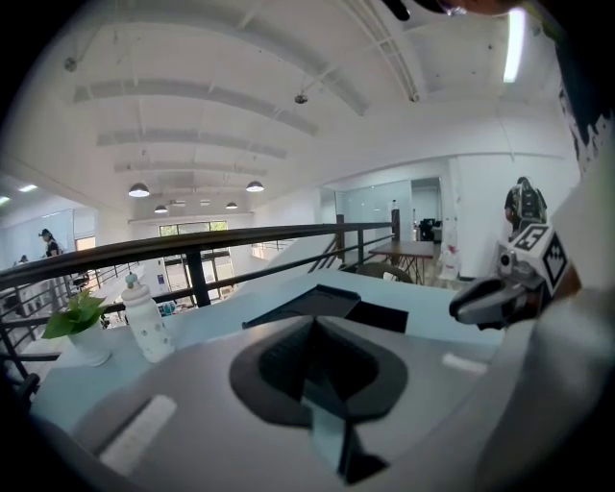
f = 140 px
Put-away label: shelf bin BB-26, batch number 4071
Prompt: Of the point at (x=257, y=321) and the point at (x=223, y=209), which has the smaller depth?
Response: the point at (x=257, y=321)

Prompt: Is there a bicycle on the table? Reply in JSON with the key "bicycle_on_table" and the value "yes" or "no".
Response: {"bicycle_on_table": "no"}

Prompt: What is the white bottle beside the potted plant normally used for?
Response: Holding drinks

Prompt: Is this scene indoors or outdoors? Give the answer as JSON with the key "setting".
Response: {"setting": "indoors"}

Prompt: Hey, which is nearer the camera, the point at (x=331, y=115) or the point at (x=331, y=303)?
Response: the point at (x=331, y=303)

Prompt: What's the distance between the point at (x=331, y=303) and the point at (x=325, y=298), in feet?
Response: 0.1 feet

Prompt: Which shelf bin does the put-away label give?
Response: The label gives shelf bin BB-26.

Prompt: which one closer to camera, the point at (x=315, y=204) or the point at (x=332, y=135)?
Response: the point at (x=332, y=135)

